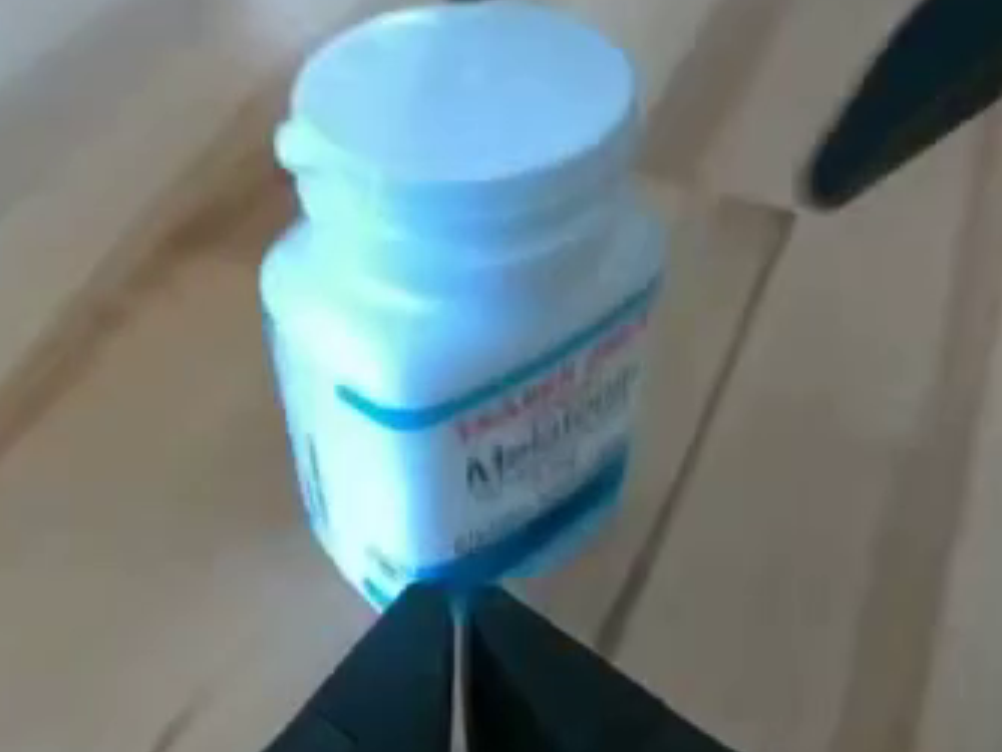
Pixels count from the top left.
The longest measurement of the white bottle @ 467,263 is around 8 cm.
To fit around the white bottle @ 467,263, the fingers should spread 5 cm.
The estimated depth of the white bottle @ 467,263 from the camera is 11 cm.
